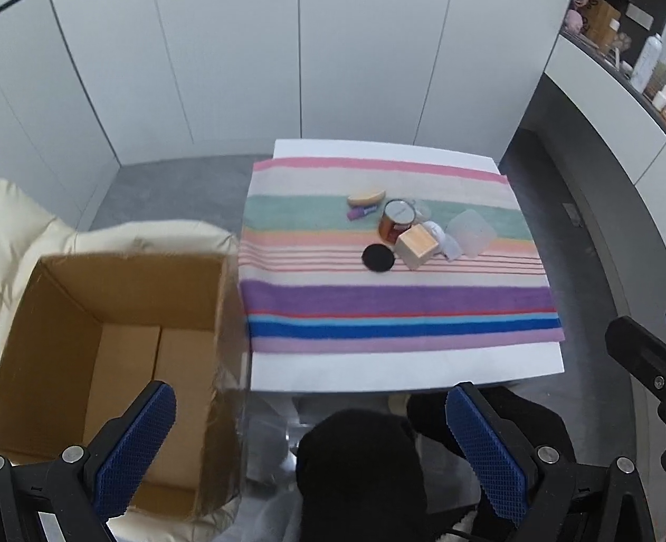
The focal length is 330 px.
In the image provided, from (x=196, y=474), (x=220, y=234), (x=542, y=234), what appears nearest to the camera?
(x=196, y=474)

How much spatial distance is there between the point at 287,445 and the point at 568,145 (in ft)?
6.590

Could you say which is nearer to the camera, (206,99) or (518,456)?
(518,456)

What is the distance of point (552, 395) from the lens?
34.34 inches

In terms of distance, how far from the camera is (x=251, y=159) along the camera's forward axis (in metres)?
1.300

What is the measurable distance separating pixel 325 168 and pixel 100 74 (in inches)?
42.01

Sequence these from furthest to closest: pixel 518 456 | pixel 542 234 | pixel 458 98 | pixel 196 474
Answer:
pixel 542 234 > pixel 458 98 > pixel 196 474 > pixel 518 456

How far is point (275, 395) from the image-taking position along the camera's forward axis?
0.436 meters

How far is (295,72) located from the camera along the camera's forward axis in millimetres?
986

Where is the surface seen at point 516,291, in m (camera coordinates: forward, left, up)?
(0.535, -0.344, -0.032)

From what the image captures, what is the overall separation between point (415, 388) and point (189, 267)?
1.139ft

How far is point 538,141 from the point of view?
1.636 m

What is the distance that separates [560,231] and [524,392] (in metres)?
0.825

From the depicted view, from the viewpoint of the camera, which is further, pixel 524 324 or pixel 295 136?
pixel 295 136

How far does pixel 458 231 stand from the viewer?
57.0cm

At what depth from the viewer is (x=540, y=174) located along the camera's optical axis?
1453 millimetres

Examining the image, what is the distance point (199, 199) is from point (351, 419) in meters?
1.110

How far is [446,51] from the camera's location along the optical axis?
88.4 centimetres

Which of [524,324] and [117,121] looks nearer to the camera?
[524,324]

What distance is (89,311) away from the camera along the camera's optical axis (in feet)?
1.440

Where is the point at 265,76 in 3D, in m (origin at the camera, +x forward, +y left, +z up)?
(0.998, 0.227, 0.701)

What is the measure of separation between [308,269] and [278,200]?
0.162m

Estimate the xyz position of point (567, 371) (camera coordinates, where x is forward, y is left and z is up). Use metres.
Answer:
(0.918, -0.867, -0.344)
